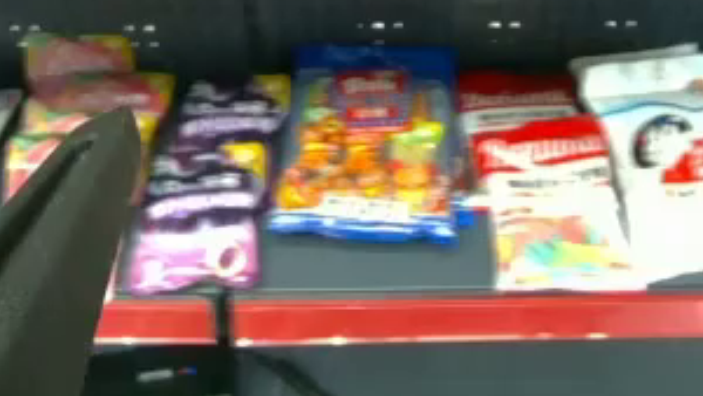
Query: What's the depth of the spot at x=408, y=83 in this frame?
Result: Approximately 75.1cm.
Query: Given 200cm, is the spot at x=636, y=26 nearer the camera than that?
Result: Yes.
Query: In the actual world, the spot at x=275, y=101 is how far from the spot at x=415, y=183?
Result: Approximately 17.8cm.
Query: How far is the spot at x=408, y=83 located from the spot at x=636, y=26?
Result: Approximately 24.6cm.
Query: How far would I have to move to get from the spot at x=587, y=380 to the spot at x=312, y=45 in a straight line?
Result: Approximately 56.5cm.
Query: What depth would a depth sensor at the camera report for the spot at x=587, y=380?
Result: Approximately 100.0cm.
Query: Give the depth of the spot at x=415, y=183 relative to the camera.
Result: Approximately 67.5cm.
